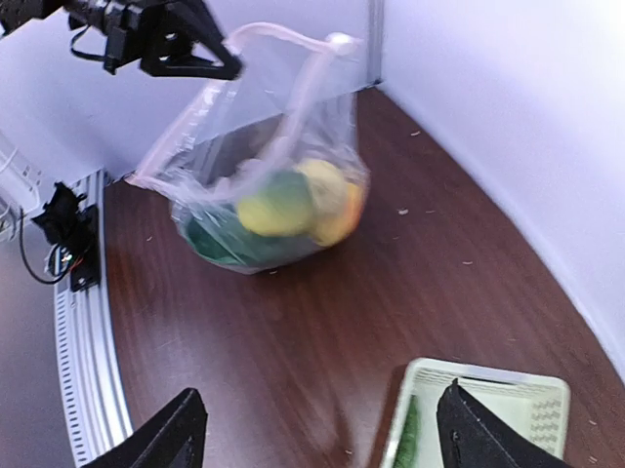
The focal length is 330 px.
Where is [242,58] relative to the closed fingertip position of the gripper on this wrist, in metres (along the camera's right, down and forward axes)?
(-0.061, -0.193, 0.142)

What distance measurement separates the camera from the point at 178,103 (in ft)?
2.097

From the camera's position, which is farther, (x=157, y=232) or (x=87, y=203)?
(x=87, y=203)

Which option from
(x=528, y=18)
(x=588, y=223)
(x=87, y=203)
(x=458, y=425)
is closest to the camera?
(x=458, y=425)

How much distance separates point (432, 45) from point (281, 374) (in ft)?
2.147

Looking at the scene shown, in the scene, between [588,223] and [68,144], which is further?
[68,144]

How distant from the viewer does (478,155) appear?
0.587m

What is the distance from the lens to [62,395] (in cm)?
38.3

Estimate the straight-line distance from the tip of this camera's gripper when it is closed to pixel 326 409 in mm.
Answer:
339

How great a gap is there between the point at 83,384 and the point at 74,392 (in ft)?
0.078

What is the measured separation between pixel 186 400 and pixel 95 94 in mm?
696

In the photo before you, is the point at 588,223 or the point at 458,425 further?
the point at 588,223

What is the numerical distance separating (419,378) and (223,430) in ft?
0.873

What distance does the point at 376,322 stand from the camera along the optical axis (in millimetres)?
446

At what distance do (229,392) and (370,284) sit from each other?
25.3 centimetres

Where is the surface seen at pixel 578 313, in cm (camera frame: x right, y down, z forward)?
(43.2, 13.5, 41.8)

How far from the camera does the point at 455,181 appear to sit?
0.580 metres

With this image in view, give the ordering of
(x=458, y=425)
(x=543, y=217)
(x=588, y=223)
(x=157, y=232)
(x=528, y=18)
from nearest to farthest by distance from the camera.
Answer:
(x=458, y=425) → (x=528, y=18) → (x=588, y=223) → (x=543, y=217) → (x=157, y=232)

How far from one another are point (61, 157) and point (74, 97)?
6.23 inches

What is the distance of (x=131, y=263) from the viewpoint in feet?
1.705

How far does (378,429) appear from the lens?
364 millimetres

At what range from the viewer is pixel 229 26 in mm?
566

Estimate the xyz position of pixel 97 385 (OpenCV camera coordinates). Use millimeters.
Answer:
(-342, 239, 397)

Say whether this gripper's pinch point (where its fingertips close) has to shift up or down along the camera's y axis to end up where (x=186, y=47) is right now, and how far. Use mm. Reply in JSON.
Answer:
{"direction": "up", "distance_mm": 202}

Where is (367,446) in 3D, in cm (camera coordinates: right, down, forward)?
(6.3, 26.9, 35.3)

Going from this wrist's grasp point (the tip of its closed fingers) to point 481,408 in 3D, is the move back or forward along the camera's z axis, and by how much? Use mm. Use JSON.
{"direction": "back", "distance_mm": 19}

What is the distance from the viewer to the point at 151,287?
19.40 inches
